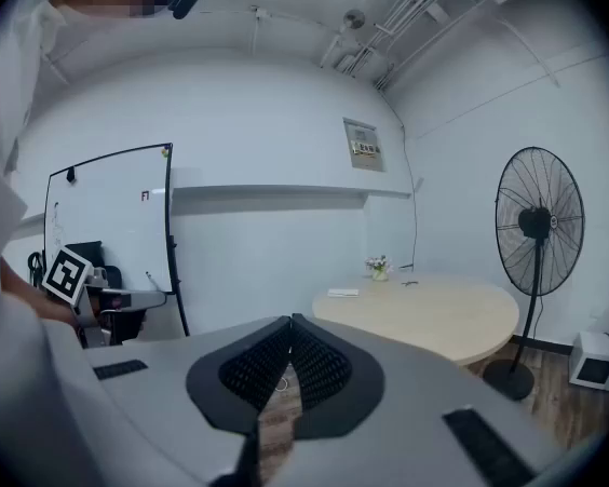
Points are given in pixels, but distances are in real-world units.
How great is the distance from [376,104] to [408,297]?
7.311 ft

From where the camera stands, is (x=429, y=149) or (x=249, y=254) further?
(x=429, y=149)

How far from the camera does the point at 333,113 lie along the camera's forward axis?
1317 mm

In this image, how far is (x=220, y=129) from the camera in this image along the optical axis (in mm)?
952

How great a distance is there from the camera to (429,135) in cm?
136.0

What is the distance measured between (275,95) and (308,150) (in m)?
0.627

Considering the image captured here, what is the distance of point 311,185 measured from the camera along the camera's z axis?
1201mm

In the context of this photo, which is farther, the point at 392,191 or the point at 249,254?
the point at 392,191

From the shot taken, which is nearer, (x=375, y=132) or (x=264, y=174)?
(x=264, y=174)

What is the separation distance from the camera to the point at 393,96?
158.6 cm

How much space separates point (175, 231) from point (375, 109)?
244.3 cm

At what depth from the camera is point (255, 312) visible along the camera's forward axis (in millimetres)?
1173

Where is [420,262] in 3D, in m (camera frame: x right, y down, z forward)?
(1.373, 0.240, 1.716)

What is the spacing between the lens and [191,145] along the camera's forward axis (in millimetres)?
881

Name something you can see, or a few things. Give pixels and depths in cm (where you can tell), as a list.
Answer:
- small plant [380,268]: 103.3 cm
- whiteboard [111,211]

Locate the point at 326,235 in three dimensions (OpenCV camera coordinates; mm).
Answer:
(193, -65, 1408)

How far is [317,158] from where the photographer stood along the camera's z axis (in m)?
1.231

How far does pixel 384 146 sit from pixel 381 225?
2.967 ft
